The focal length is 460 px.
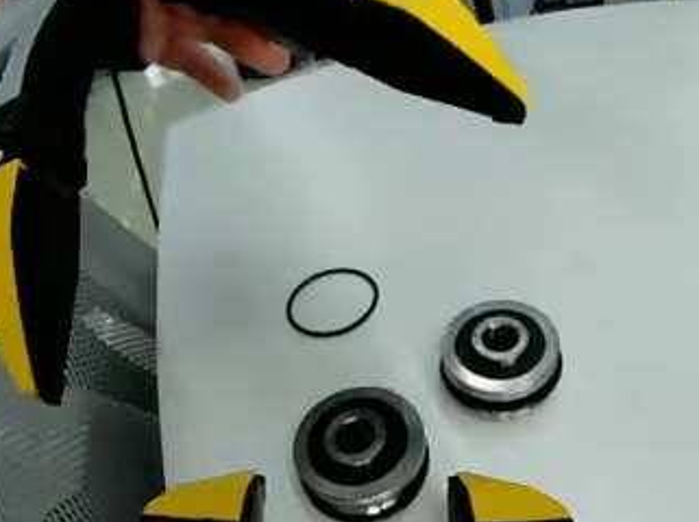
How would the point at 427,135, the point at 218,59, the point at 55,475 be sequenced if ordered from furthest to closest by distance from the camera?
the point at 427,135 > the point at 218,59 > the point at 55,475

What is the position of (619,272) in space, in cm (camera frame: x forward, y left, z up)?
(17.9, -11.9, -0.6)

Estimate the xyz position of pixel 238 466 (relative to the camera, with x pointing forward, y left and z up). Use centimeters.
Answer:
(15.2, 4.0, -7.5)

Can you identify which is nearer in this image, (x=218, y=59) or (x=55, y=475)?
(x=55, y=475)

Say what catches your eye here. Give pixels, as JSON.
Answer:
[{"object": "thin black rubber ring", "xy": [334, 301]}]

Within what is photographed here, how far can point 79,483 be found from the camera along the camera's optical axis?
149mm

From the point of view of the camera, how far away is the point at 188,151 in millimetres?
421

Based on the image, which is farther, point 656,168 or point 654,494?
point 656,168

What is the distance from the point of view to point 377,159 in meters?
0.309

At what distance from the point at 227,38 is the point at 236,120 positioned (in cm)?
31.8

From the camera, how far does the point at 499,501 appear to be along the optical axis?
88 millimetres

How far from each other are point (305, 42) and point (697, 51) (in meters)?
0.533

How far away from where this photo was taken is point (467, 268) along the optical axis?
0.206m

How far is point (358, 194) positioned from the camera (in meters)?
0.279

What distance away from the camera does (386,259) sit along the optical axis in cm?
22.4

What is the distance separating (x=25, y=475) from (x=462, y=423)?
0.546ft

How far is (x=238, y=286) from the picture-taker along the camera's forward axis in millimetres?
236

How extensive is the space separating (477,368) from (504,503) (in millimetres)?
60
